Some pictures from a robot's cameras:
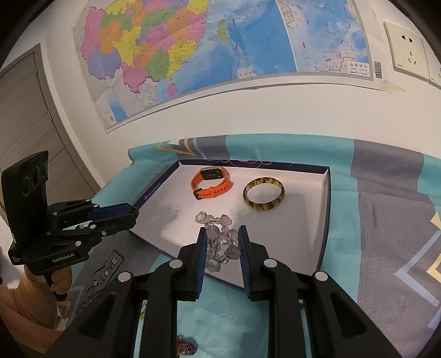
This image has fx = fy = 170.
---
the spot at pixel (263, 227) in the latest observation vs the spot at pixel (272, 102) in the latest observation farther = The spot at pixel (272, 102) in the latest observation
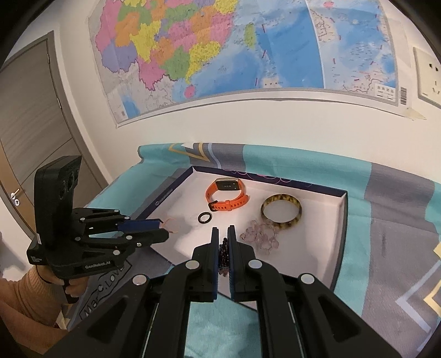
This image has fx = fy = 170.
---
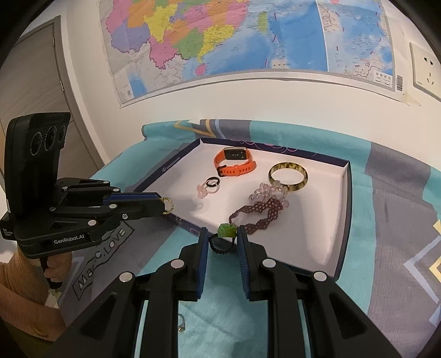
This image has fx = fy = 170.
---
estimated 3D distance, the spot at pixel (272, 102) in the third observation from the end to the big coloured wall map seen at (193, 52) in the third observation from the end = 18.6 centimeters
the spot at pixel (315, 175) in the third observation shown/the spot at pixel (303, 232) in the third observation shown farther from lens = The spot at pixel (315, 175) in the third observation shown
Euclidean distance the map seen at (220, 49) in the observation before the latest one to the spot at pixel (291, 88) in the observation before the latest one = 14.8 centimeters
